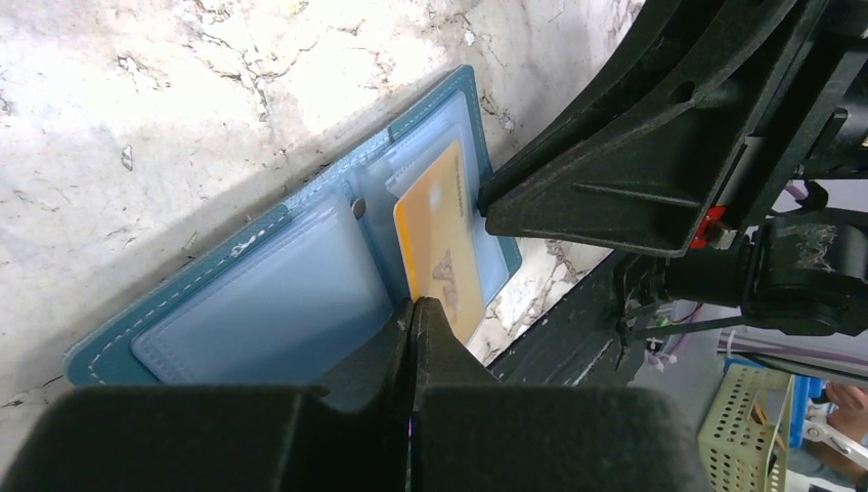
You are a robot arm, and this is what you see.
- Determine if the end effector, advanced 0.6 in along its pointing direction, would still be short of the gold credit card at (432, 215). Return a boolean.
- true
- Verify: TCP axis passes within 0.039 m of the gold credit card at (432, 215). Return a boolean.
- true
